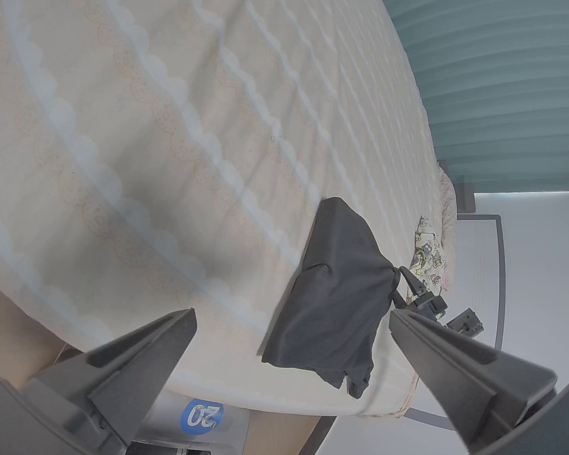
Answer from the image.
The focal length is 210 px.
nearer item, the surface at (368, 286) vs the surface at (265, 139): the surface at (265, 139)
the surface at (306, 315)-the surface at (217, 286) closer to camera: the surface at (217, 286)
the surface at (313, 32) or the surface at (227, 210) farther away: the surface at (313, 32)
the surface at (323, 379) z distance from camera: 27.7cm
